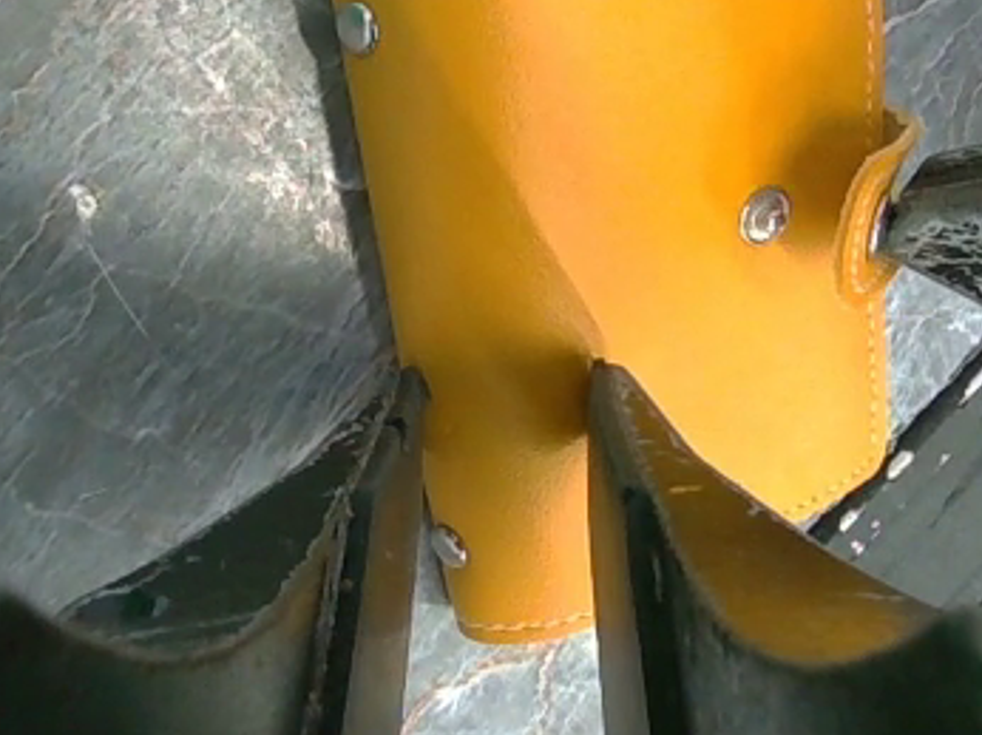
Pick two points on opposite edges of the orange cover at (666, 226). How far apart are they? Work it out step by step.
Actual size ≈ 6.7 cm
Opposite edges: (383, 273), (882, 192)
Apparent size = √((882 − 383)² + (273 − 192)²) = 506 px
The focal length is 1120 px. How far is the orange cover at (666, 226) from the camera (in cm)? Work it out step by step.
Depth = focal length × actual size ÷ apparent size = 1120 × 6.7 ÷ 506 = 14.8 cm
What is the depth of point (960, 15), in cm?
19.9
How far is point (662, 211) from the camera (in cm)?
14.8
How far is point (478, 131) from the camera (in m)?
0.136
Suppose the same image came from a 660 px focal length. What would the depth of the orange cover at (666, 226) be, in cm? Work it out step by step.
Depth = focal length × actual size ÷ apparent size = 660 × 6.7 ÷ 506 = 8.7 cm
